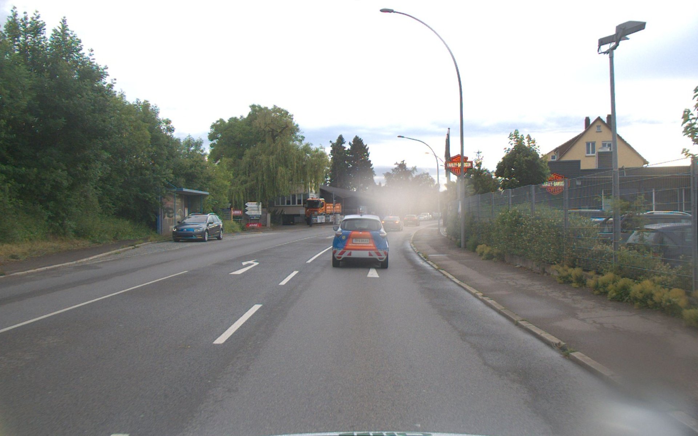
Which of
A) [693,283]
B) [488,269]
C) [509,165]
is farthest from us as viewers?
[509,165]

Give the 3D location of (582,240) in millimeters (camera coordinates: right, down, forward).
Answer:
(4791, 524, 12351)

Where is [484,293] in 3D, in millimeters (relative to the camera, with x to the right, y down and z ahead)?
(2500, 1451, 11278)

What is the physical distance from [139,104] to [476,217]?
22.7 m

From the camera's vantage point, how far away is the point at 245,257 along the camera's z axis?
2049 centimetres

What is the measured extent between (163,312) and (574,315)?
6.16 m

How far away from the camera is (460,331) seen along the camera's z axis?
7919 millimetres

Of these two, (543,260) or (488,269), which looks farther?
(488,269)

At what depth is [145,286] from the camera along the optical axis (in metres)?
12.2

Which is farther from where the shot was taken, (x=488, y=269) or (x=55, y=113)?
(x=55, y=113)

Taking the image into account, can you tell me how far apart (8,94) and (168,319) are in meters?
16.3

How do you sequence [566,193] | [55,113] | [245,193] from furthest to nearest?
[245,193] → [55,113] → [566,193]

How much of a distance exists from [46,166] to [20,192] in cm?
170

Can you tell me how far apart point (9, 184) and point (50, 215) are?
215cm

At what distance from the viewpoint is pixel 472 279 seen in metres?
13.7

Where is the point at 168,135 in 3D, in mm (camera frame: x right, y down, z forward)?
(-12474, -5078, 39419)

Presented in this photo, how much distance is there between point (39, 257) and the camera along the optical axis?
64.8 feet

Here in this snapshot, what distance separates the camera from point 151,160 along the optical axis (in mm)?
34484

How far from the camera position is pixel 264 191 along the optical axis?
70.3 m

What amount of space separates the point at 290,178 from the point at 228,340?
63901 mm

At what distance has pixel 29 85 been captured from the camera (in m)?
21.3

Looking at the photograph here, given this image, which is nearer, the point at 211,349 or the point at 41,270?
the point at 211,349

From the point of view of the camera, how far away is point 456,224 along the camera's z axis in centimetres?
3018
